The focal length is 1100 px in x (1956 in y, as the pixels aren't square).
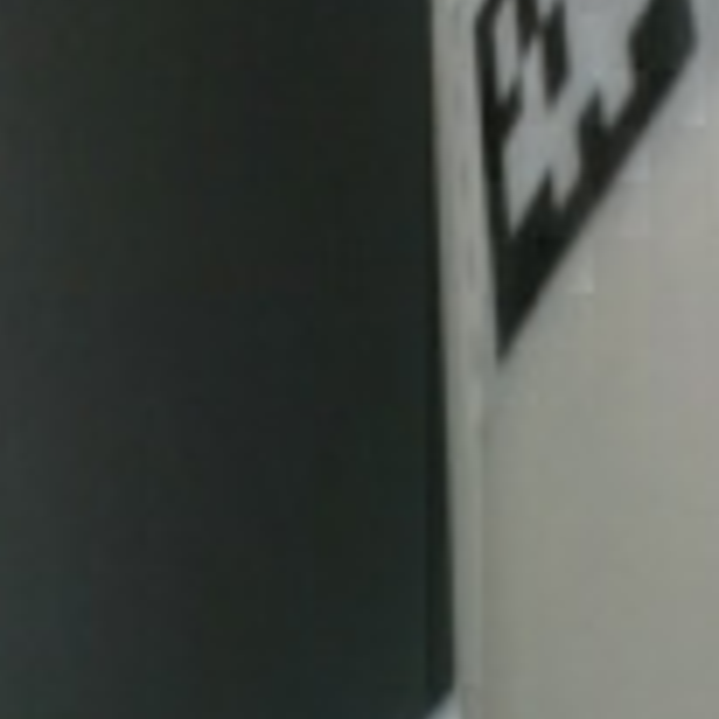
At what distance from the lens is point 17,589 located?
21.1cm

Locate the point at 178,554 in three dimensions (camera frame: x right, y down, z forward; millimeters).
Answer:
(-35, 22, 217)

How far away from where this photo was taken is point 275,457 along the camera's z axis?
0.708ft

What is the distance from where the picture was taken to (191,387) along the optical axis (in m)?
0.206

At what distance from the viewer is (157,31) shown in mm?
184

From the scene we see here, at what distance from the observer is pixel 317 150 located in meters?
0.198

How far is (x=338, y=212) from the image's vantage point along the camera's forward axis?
203 millimetres

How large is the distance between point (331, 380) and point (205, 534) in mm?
30

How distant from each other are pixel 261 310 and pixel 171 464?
2.4cm

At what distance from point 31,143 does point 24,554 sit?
4.7 centimetres

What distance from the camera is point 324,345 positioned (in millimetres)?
211

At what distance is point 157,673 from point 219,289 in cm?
5.1

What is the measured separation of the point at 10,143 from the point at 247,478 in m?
0.057

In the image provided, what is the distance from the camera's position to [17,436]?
0.201 m

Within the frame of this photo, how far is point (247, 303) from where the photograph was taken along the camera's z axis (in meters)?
0.204

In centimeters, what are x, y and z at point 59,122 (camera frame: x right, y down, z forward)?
(-4.8, -2.1, 18.5)

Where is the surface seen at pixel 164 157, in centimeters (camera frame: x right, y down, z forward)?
(-3.3, -1.9, 19.1)
